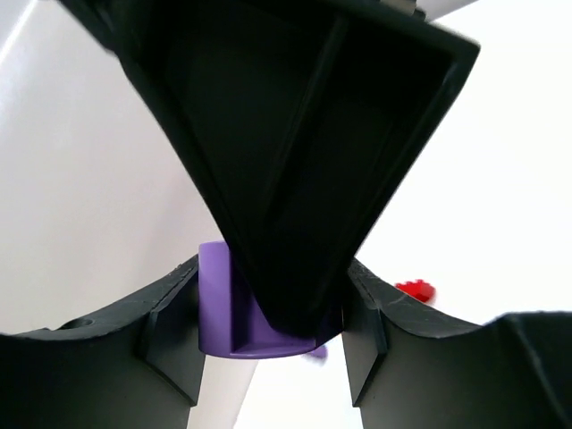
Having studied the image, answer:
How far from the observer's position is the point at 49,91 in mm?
451

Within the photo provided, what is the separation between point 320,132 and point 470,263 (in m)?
0.425

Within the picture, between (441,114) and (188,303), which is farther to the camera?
(188,303)

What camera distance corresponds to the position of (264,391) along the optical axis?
609mm

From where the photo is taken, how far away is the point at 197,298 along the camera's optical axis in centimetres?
11.3

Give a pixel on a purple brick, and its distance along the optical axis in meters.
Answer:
(217, 298), 0.096 meters

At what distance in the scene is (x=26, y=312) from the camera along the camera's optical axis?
0.451 m

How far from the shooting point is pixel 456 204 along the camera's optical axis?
1.582 ft

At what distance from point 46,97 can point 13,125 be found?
0.053 meters

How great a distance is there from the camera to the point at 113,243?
508mm

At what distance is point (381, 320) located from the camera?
77 mm

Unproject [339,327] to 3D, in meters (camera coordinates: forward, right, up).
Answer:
(0.121, 0.018, -0.037)

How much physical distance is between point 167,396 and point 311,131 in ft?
0.243

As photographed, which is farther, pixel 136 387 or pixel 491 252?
pixel 491 252

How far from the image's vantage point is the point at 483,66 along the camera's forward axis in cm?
54.6

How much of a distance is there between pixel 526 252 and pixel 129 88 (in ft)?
1.846

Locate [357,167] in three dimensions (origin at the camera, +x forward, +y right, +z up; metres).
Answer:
(0.079, 0.016, 0.012)

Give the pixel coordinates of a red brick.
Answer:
(416, 289)

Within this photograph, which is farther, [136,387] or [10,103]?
[10,103]
